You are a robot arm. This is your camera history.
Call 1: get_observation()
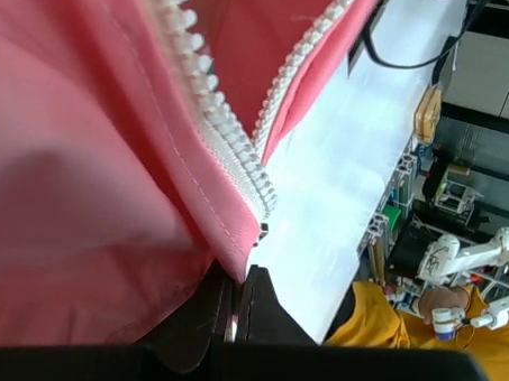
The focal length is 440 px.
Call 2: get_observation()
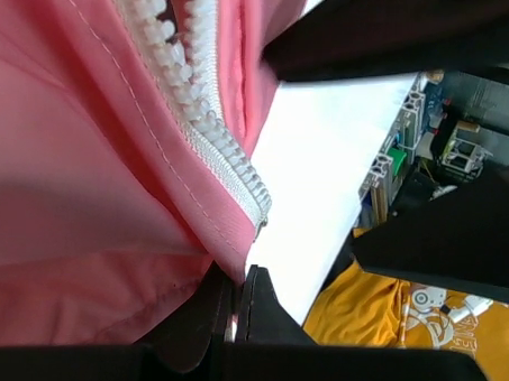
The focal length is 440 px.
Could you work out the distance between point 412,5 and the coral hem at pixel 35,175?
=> 10.2cm.
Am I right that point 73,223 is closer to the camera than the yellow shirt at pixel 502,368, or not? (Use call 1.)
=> Yes.
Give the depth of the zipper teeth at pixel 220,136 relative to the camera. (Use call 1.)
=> 12.1cm.
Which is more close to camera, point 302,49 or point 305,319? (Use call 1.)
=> Point 302,49.
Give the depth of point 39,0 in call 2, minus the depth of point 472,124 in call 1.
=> -384.5cm.
